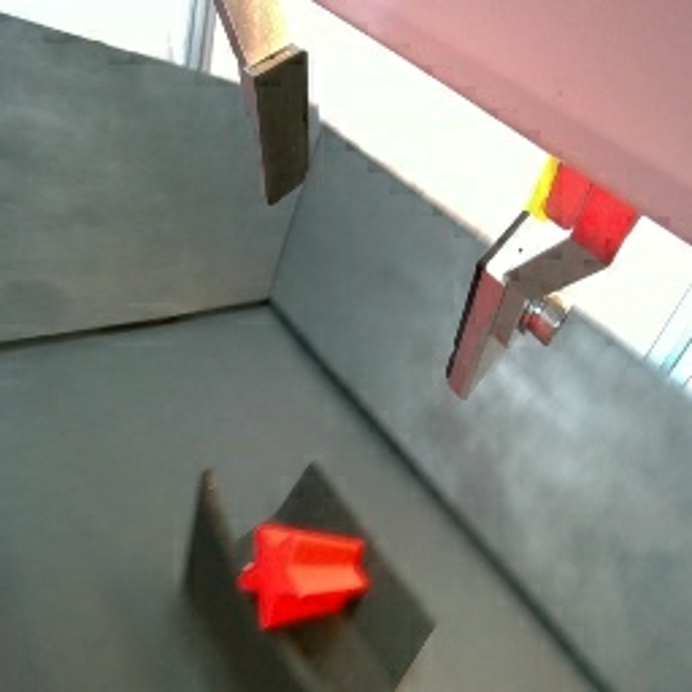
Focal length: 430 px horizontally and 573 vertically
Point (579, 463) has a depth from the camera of 374 millimeters.
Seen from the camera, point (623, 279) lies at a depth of 476 millimeters.
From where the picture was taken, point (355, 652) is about 267 millimeters away.
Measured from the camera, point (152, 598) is 253 millimeters away.
